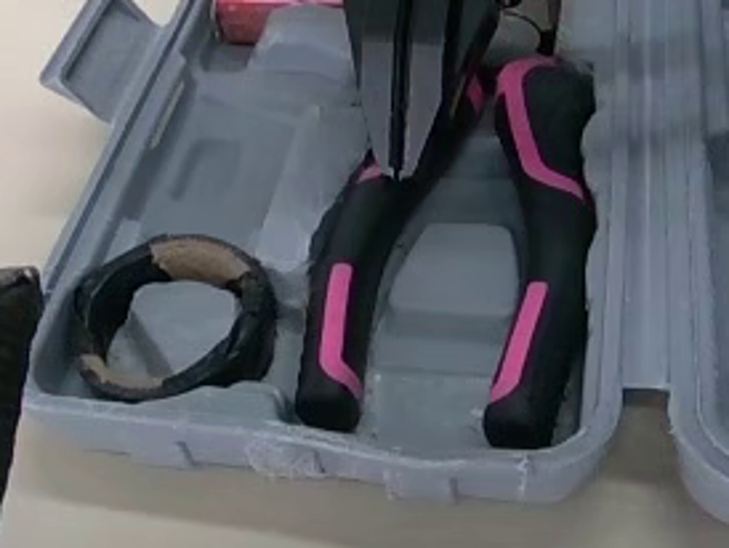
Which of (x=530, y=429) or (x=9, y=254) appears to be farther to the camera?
(x=9, y=254)

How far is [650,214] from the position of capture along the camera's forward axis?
0.21 meters

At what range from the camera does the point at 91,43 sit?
0.842ft

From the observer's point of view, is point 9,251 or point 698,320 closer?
point 698,320

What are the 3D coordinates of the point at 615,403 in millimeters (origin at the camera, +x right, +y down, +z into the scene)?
(43, 22, 184)

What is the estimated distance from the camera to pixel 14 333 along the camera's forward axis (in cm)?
9.3

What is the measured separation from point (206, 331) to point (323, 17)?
9.2 centimetres

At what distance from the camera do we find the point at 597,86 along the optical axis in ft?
0.78

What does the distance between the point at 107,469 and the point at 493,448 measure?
3.14 inches

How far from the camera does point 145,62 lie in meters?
0.26

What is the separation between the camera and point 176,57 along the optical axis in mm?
266

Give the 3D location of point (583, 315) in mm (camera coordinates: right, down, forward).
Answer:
(41, 8, 202)

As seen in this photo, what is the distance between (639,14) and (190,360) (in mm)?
137

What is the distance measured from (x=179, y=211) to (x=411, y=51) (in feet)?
0.22

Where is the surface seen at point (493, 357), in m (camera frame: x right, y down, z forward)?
(0.025, 0.017, 0.211)

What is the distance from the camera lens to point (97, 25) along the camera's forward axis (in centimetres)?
25.8

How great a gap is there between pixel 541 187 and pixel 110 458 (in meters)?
0.10

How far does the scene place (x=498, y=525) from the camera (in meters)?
0.20

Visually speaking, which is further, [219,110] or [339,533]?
[219,110]

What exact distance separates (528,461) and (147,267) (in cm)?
9.3

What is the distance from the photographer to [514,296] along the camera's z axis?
8.57 inches
